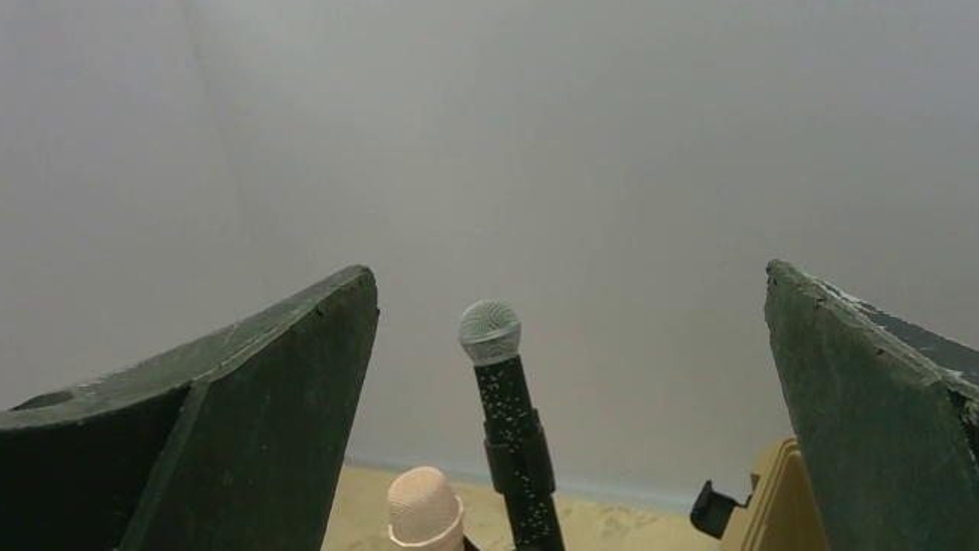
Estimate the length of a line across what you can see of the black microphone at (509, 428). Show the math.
Physical size ≈ 4.2 cm
Opposite edges: (486, 434), (539, 421)
Apparent size = √((539 − 486)² + (434 − 421)²) = 55 px
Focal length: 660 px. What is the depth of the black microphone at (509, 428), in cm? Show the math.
Depth = focal length × physical size ÷ apparent size = 660 × 4.2 ÷ 55 = 50.4 cm
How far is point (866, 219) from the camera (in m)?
0.685
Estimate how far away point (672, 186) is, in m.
0.754
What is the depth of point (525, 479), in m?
0.502
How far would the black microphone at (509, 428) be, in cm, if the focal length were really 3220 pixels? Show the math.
Depth = focal length × physical size ÷ apparent size = 3220 × 4.2 ÷ 55 = 245.9 cm
